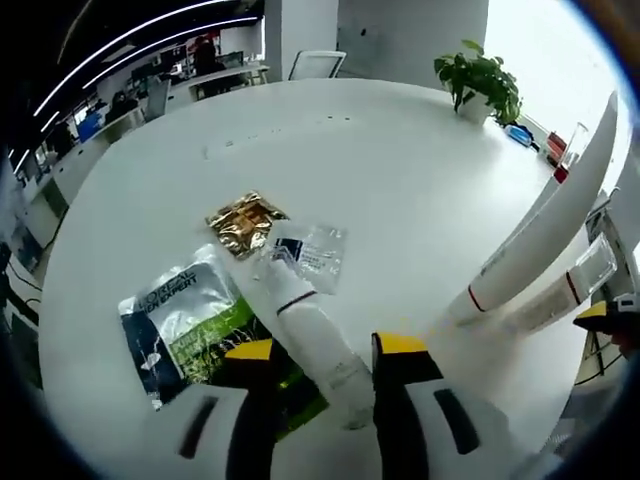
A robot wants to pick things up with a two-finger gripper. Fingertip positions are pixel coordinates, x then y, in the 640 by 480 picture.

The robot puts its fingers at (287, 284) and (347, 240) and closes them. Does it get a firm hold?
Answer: No

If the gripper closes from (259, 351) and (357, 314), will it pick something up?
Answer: Yes

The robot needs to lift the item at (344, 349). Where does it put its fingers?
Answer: [[267, 344], [334, 305]]

